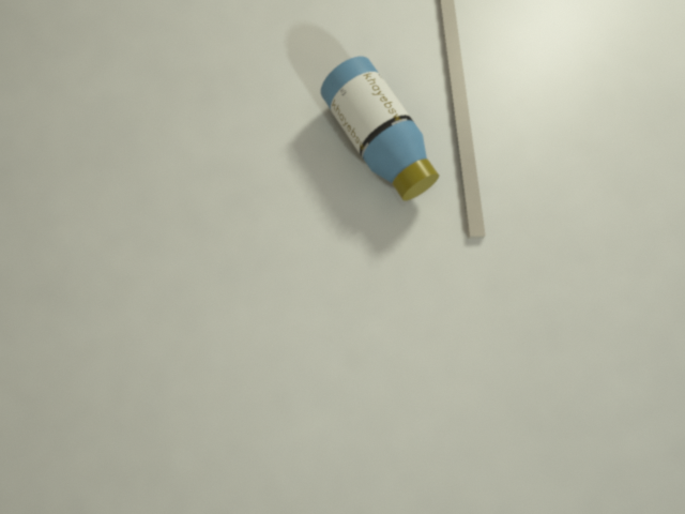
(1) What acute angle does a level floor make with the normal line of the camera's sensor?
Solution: 73 deg
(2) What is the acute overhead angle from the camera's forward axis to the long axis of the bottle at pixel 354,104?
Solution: 32 deg
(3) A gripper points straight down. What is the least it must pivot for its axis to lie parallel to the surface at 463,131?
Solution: 90 deg
